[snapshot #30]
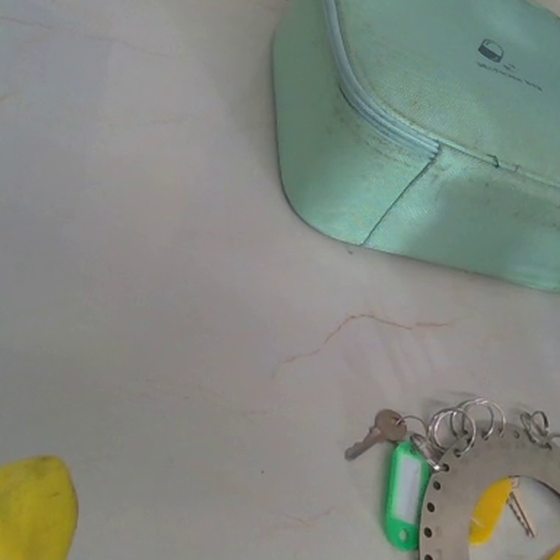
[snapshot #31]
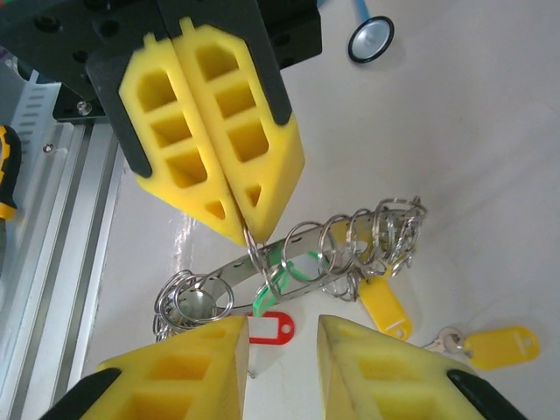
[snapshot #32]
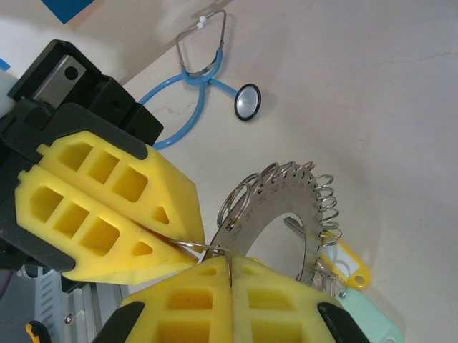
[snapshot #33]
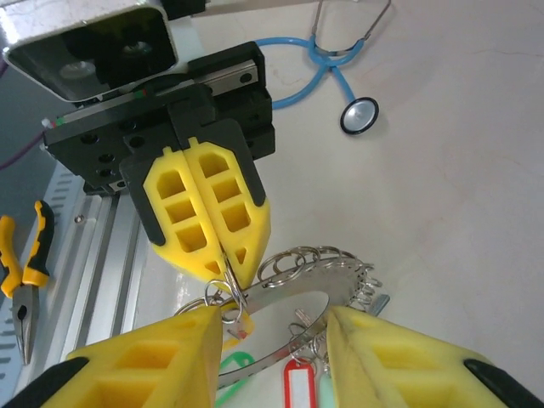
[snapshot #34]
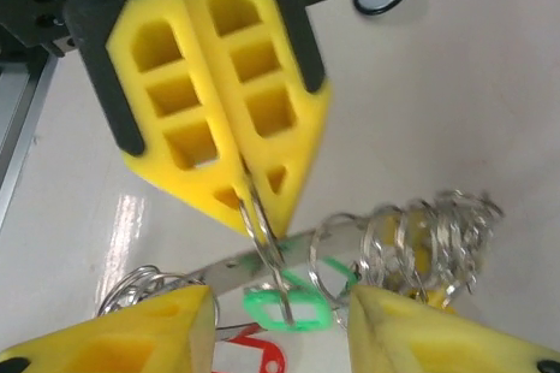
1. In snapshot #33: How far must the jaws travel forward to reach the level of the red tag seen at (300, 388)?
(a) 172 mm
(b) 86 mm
b
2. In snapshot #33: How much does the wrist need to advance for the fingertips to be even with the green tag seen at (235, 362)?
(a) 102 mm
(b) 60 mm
a
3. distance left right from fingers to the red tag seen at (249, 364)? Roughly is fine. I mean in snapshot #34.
left by 15 mm
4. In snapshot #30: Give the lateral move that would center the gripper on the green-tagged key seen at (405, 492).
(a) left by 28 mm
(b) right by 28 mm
b
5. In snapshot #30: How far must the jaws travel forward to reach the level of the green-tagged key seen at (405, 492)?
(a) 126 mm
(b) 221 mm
a
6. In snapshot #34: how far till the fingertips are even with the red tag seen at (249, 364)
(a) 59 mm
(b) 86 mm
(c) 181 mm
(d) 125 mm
b
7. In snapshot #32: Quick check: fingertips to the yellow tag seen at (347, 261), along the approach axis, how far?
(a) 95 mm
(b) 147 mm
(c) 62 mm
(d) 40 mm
a
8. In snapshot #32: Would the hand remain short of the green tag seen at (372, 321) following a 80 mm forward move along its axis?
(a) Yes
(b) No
b
